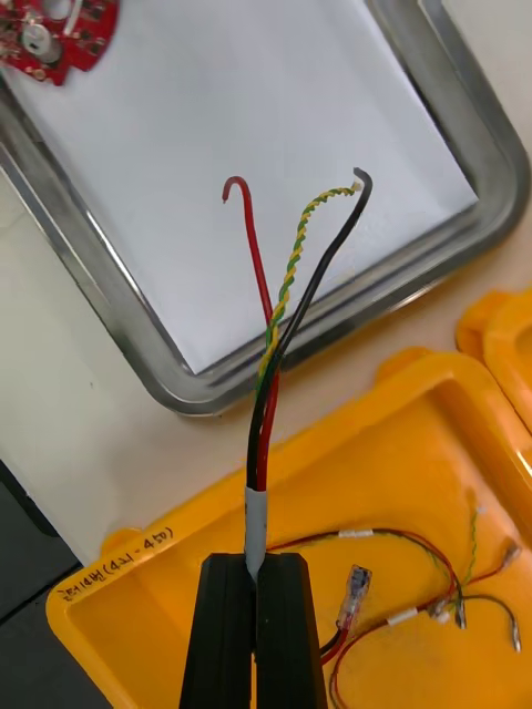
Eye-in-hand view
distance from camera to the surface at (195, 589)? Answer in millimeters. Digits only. 335
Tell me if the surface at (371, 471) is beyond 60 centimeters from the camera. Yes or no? No.
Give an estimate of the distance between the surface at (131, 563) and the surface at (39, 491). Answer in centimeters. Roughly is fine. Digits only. 12
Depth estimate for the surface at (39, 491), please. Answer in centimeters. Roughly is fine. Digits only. 34
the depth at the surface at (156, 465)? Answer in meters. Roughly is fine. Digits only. 0.32
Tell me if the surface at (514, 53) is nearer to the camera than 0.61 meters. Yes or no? Yes.
